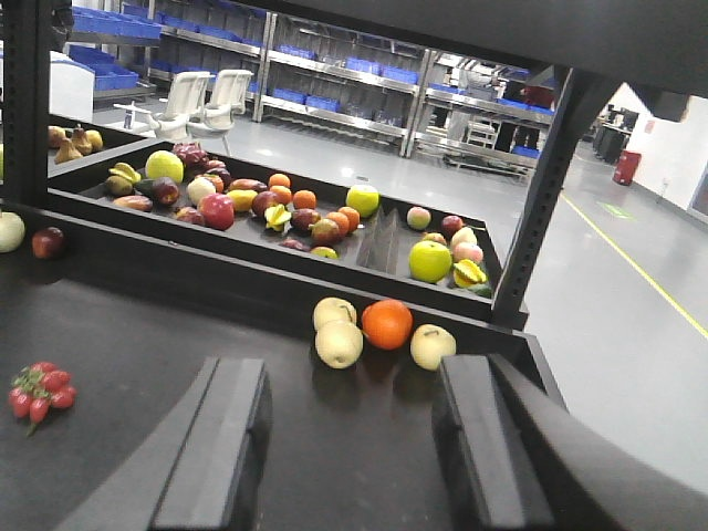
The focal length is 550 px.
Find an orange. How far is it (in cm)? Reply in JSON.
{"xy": [388, 323], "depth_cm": 98.6}
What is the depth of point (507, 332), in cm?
106.7
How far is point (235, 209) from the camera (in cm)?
154.9
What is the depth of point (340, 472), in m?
0.710
